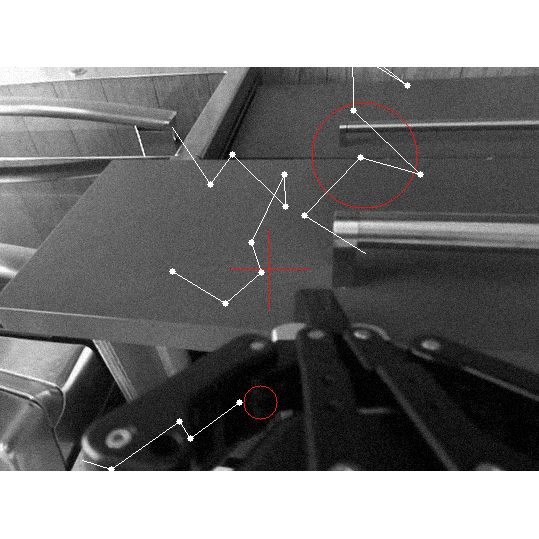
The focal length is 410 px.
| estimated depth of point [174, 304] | 18.7 cm |
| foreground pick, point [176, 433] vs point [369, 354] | point [176, 433] |
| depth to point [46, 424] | 25.2 cm |
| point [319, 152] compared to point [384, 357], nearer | point [384, 357] |
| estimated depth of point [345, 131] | 64.6 cm |
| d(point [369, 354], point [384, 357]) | 0.4 cm |
